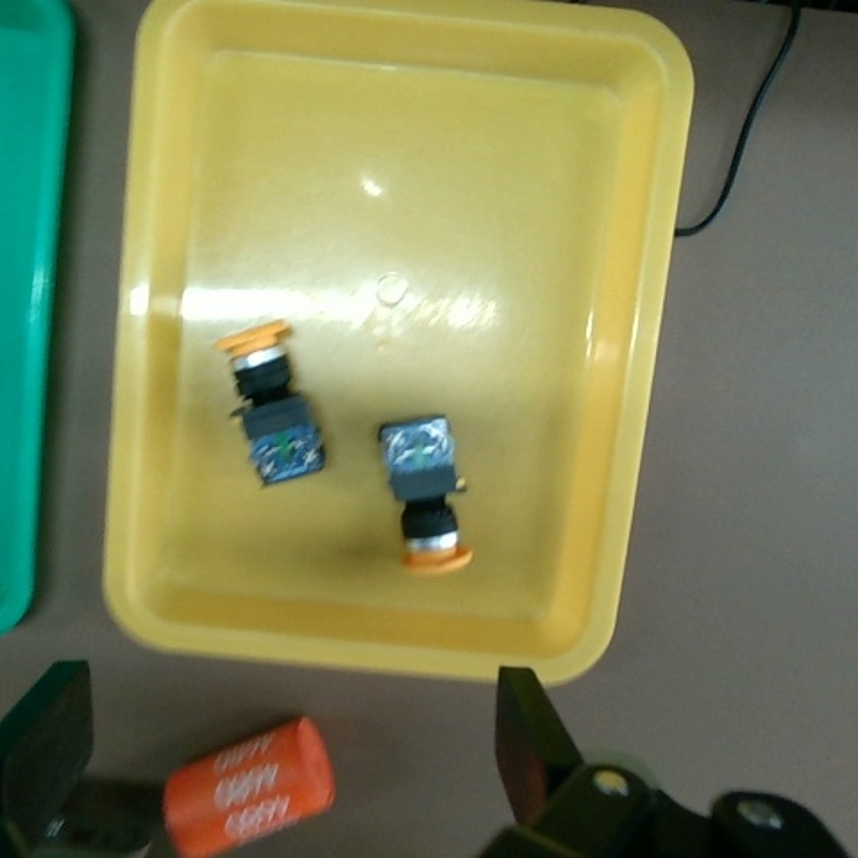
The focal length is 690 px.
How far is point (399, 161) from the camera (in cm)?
35.6
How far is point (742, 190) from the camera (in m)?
0.358
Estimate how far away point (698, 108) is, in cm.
35.3
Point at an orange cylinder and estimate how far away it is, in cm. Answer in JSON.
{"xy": [249, 785], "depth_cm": 36.0}
